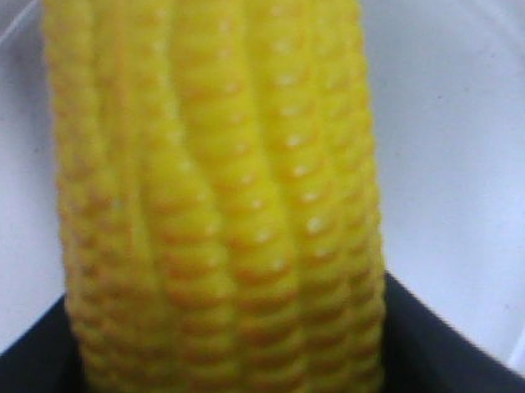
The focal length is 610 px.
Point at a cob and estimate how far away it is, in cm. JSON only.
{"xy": [202, 29], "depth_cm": 7.5}
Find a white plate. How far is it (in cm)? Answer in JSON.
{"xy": [504, 1], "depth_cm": 13.7}
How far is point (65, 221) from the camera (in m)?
0.086
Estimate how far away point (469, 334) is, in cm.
14.9
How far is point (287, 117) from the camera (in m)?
0.077
